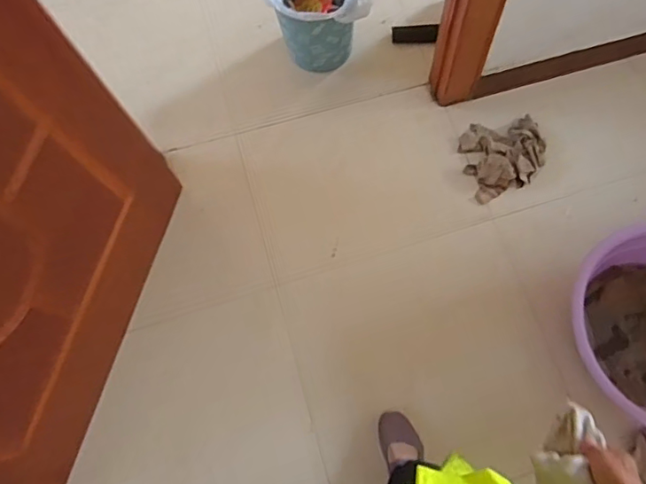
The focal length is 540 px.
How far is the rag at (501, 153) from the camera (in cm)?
147.8
